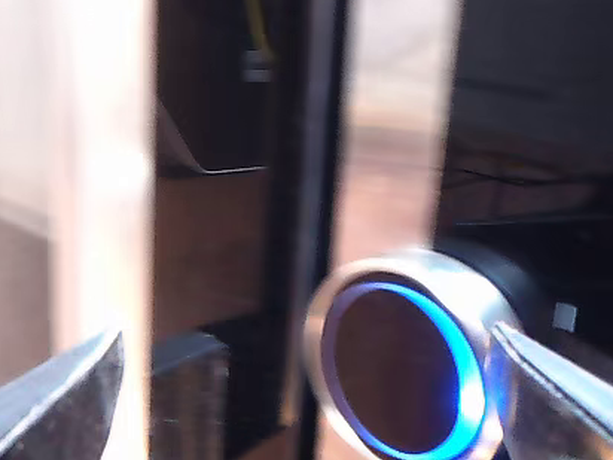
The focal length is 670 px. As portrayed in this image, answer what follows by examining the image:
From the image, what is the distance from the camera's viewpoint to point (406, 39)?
15.2 centimetres

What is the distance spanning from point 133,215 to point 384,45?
2.98 inches

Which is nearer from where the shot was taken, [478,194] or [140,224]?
[478,194]

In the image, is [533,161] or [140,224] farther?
[140,224]

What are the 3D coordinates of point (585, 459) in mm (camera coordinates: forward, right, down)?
(99, 39, 32)

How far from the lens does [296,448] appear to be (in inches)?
7.88

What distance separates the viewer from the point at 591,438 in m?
0.096

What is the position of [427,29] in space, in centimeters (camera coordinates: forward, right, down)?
(14.9, 2.7, -4.5)

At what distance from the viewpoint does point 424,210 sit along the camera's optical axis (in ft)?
0.518

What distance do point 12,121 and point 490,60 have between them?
23.0 cm

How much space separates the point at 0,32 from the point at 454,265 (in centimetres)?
23.5

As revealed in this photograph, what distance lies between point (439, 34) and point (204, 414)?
0.435ft

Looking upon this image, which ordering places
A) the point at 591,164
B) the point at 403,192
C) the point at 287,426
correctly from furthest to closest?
1. the point at 287,426
2. the point at 403,192
3. the point at 591,164

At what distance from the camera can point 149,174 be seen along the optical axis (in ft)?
0.567

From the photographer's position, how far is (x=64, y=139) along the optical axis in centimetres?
16.4

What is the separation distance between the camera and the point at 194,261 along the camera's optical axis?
0.207 metres

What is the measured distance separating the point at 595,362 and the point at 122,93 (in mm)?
121

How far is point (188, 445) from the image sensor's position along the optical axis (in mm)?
209

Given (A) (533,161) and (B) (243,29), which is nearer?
(A) (533,161)

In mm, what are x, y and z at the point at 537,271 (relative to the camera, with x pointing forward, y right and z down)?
(144, 48, 9)

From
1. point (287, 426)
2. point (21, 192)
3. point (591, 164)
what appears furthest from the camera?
point (21, 192)

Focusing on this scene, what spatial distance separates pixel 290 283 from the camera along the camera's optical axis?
0.190 m

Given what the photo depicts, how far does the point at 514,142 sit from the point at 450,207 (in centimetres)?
2.1
